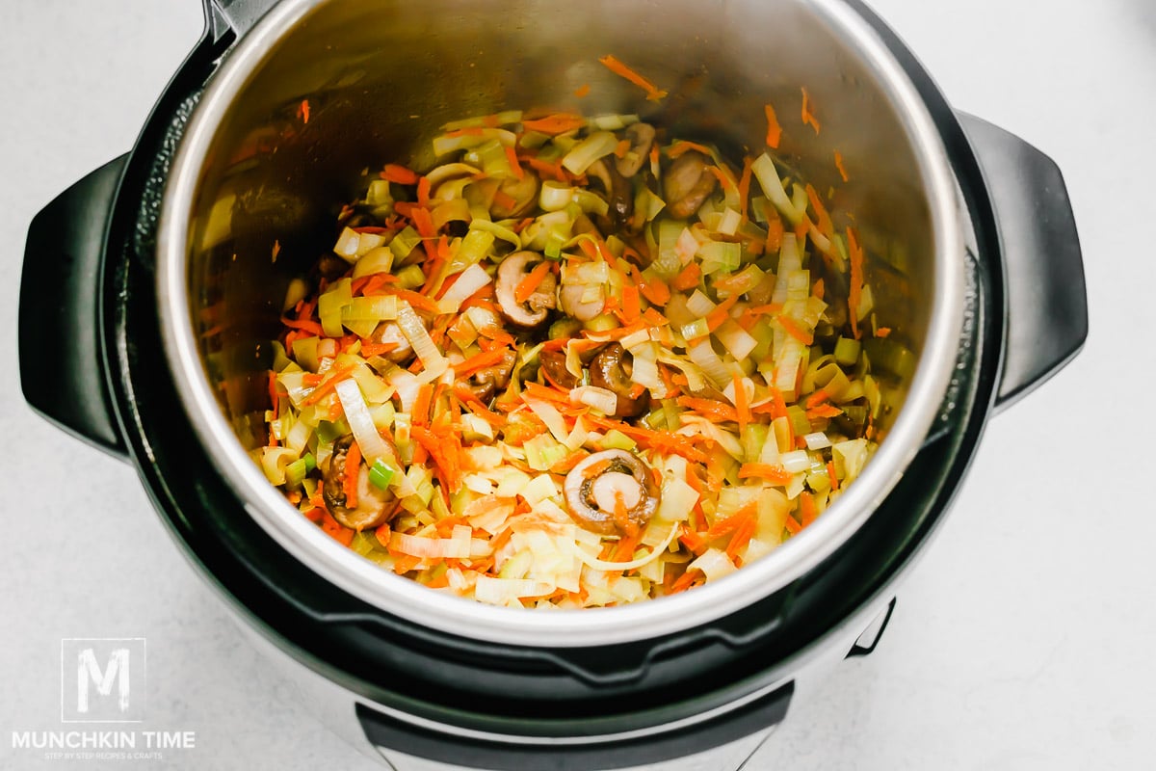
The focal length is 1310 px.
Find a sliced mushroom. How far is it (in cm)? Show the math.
Position in the image: (612, 492)
Endpoints: (565, 482), (657, 503)
Apparent size = sqrt((657 - 565)^2 + (503 - 482)^2) = 94 px
True size ≈ 3.3 cm
Distance from the camera = focal length * true size / apparent size = 1310 * 3.3 / 94 = 46.0 cm
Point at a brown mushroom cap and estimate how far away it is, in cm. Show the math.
Position in the image: (365, 491)
Endpoints: (333, 442), (371, 526)
Apparent size = sqrt((371 - 333)^2 + (526 - 442)^2) = 92 px
True size ≈ 3.2 cm
Distance from the camera = focal length * true size / apparent size = 1310 * 3.2 / 92 = 45.6 cm
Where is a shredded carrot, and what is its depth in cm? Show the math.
Position in the image: (854, 279)
Endpoints: (853, 227), (855, 339)
Apparent size = sqrt((855 - 853)^2 + (339 - 227)^2) = 112 px
True size ≈ 3.9 cm
Distance from the camera = focal length * true size / apparent size = 1310 * 3.9 / 112 = 45.6 cm
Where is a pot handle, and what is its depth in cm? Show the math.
Position in the image: (68, 312)
Endpoints: (68, 430), (73, 185)
Apparent size = sqrt((73 - 68)^2 + (430 - 185)^2) = 245 px
True size ≈ 7.4 cm
Distance from the camera = focal length * true size / apparent size = 1310 * 7.4 / 245 = 39.6 cm
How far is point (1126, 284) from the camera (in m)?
0.597
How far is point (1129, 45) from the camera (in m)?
0.624
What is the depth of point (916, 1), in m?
0.630
